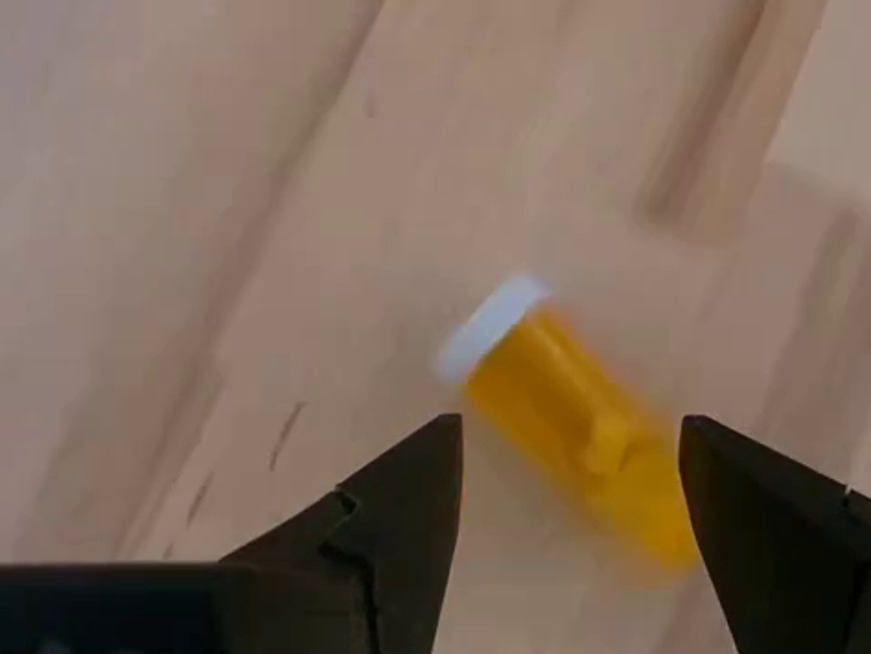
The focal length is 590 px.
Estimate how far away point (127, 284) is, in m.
0.123
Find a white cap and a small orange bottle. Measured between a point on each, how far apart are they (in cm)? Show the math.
White cap: pixel (520, 293), depth ≈ 13.0 cm
Small orange bottle: pixel (540, 387), depth ≈ 11.9 cm
Gap across the image ≈ 2.0 cm
Depth gap = 13.0 − 11.9 = 1.1 cm
Distance = √(gap across the image² + depth gap²) = √(2.0² + 1.1²) = 2.3 cm
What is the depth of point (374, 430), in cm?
12.6
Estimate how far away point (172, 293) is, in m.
0.124
